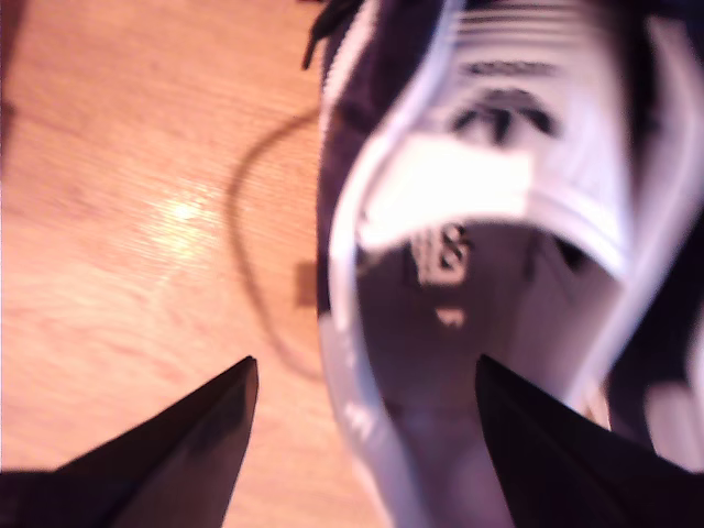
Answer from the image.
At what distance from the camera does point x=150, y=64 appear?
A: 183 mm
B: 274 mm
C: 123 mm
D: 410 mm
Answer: A
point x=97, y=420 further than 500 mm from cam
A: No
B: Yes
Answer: A
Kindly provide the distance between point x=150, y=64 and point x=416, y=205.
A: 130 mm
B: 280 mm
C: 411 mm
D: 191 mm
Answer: A
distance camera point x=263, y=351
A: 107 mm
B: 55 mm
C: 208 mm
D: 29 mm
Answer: C
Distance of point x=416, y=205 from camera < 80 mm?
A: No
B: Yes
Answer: A
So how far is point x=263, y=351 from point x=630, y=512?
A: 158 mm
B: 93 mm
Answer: A
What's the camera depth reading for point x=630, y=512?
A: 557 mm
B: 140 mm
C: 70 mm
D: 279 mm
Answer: C
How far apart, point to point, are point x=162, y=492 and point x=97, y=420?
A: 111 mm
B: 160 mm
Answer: B
